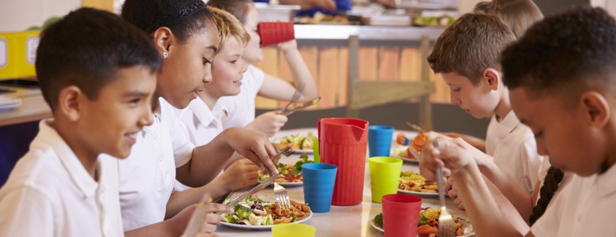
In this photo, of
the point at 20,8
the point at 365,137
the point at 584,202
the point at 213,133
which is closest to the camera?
the point at 584,202

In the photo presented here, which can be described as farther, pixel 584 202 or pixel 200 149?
pixel 200 149

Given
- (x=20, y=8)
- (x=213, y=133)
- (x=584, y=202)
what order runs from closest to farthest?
(x=584, y=202) < (x=213, y=133) < (x=20, y=8)

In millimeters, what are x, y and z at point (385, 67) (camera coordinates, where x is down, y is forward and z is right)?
(-417, 5539, 631)

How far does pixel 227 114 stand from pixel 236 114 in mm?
83

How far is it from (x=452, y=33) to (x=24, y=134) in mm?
2218

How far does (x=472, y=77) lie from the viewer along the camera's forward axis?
6.35 ft

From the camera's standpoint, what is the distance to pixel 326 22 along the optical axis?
535cm

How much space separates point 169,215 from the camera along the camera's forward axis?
1892 millimetres

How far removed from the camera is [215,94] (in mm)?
2451

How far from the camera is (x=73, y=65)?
1.13 meters

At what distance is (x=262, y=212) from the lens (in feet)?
5.24

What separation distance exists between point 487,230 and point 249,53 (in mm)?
1691

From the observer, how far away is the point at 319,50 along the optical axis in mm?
5277

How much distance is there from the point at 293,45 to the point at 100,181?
2.21 m

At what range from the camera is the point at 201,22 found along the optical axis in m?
1.76

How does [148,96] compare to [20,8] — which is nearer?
[148,96]

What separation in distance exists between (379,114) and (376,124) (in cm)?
13

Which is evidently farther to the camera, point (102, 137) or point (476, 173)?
point (476, 173)

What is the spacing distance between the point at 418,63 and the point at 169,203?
153 inches

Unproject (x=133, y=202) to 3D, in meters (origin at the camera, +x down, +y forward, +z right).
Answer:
(0.20, 1.63, -0.42)

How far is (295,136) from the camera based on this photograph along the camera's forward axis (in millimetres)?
2594

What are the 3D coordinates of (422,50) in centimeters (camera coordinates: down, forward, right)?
(-52, 525, 89)
